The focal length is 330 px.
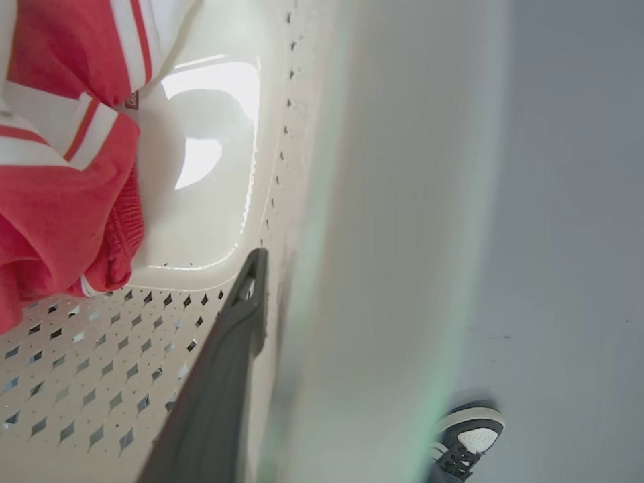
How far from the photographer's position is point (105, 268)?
0.539 feet

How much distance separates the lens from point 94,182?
13.4cm

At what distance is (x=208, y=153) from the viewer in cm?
18.7

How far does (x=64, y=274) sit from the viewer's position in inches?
5.03

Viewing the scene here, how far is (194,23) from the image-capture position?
165 mm

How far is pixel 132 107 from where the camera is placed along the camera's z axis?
168 mm

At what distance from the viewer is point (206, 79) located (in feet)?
0.58

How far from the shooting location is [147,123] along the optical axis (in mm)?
175

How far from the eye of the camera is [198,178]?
7.57 inches
